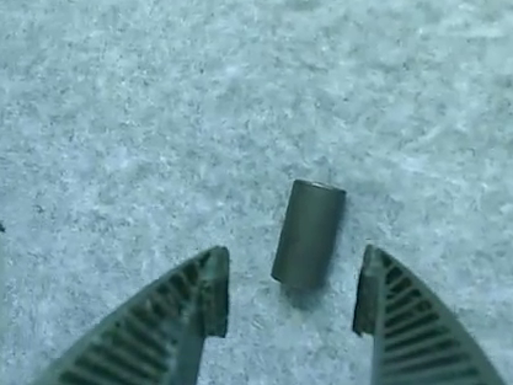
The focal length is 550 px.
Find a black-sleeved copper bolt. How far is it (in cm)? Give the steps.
Position in the image: (315, 207)
Endpoints: (294, 289), (321, 183)
Apparent size = √((321 − 294)² + (289 − 183)²) = 109 px
Physical size ≈ 3.5 cm
Distance = focal length × physical size / apparent size = 550 × 3.5 / 109 = 17.7 cm
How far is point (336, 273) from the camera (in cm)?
18.6
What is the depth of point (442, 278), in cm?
17.2
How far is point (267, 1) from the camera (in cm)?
21.1
